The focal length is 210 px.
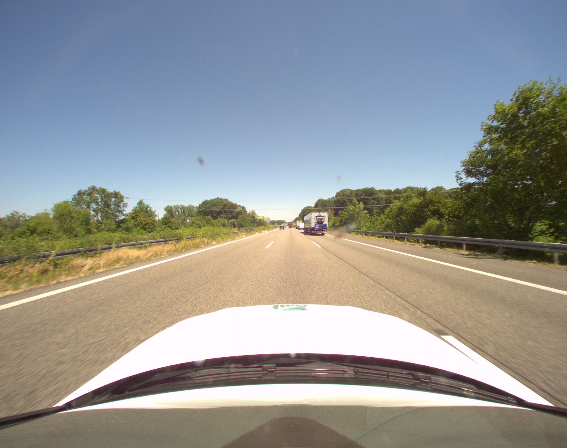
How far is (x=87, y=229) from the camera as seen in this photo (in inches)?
1292

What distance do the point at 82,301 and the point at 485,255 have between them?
14343mm

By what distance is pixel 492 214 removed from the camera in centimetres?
1274

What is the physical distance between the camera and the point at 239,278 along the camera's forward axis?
6.27 m

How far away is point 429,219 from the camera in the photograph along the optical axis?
17.0m

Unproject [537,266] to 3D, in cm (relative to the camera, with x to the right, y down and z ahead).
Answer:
(877, 145, 721)

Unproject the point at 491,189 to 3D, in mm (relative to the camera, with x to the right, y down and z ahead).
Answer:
(12578, -2030, 12698)

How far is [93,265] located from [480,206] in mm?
20086

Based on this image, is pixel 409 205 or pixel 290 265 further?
pixel 409 205

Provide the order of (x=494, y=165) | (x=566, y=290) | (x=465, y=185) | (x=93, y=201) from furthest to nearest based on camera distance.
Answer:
(x=93, y=201) > (x=465, y=185) > (x=494, y=165) > (x=566, y=290)

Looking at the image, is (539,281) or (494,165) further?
(494,165)

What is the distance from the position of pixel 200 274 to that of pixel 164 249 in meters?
6.85

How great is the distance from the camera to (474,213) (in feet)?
46.2

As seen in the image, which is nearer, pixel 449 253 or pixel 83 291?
pixel 83 291

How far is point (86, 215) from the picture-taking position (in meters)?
32.4

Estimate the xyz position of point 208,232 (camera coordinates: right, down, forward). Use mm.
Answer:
(-7339, 877, 21261)

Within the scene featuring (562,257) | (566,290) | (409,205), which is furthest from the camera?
(409,205)

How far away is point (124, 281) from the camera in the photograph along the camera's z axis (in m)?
6.15

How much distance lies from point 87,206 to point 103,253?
3777 cm

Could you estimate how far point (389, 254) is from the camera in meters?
10.8

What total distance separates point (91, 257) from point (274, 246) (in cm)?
1023

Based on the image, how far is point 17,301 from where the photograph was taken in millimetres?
4563

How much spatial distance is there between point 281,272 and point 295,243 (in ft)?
37.0
